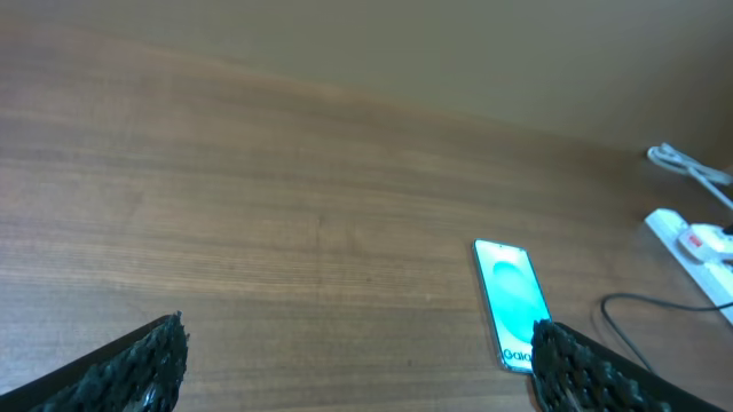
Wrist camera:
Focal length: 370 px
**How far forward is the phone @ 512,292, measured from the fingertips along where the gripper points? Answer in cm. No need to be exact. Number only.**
23

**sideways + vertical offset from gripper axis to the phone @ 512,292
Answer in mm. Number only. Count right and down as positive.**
(150, 176)

